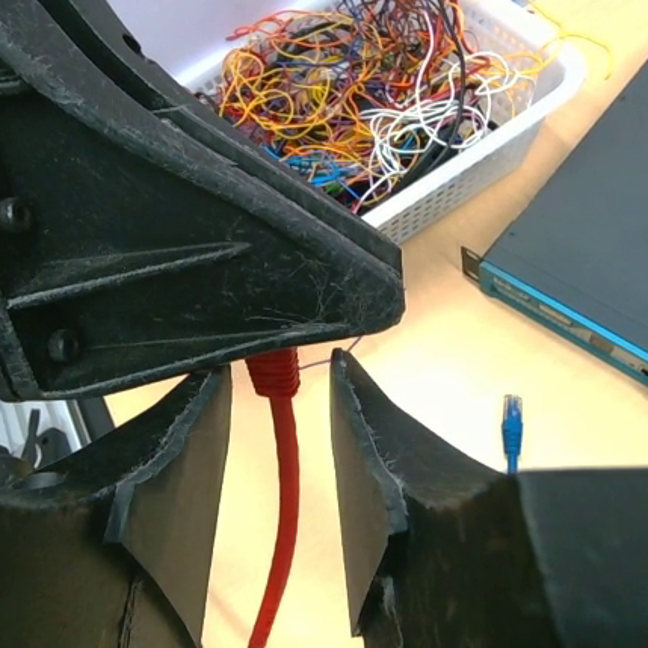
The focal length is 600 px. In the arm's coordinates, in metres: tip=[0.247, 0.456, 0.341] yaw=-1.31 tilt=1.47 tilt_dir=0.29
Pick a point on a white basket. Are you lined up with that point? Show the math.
White basket: at (500, 24)
Where the gripper would land if lowered vertically: (279, 367)
Error right in the image ~ 0.122 m
Error up in the image ~ 0.367 m
Image right, in the arm's axes = (cos(yaw), sin(yaw)) = (cos(-1.31), sin(-1.31)) = (0.258, -0.966)
Image up, in the arm's axes = (-sin(yaw), cos(yaw)) = (0.966, 0.258)
Move = error right * image right + error up * image up = 0.122 * (0.258, -0.966) + 0.367 * (0.966, 0.258) = (0.386, -0.023) m
Goal = tip + move = (0.247, 0.456) + (0.386, -0.023) = (0.633, 0.433) m
Distance to move = sqrt(0.386**2 + (-0.023)**2) = 0.387 m
Lined up (within 0.02 m)? 0.387 >= 0.02, so no
